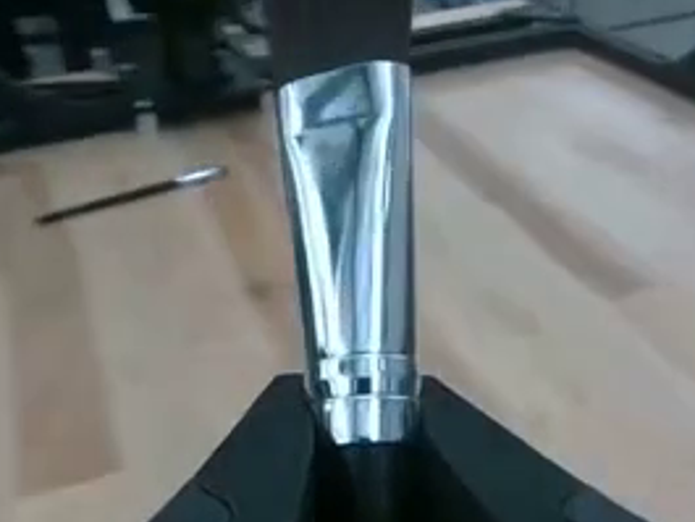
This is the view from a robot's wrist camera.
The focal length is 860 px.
1. What's your best estimate of how long the silver ferrule near (344, 108) is? In mm, please. A rough figure will do. Digits only.
40
